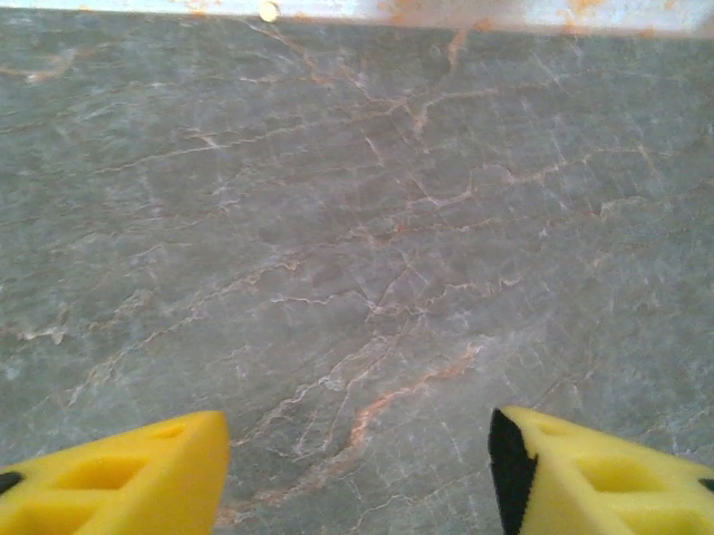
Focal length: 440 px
**Estimate the camera's range to the point at 684,361. Reply in plain English.**
From where the picture was taken, the point at 684,361 is about 265 mm away.

**is the point at 485,64 behind the point at 28,262 depth-wise
Write 1 for yes and 0 for no.**
1

**Is the point at 162,392 less than 400 mm away from where the picture was taken? Write 1 for yes and 0 for no.**
1

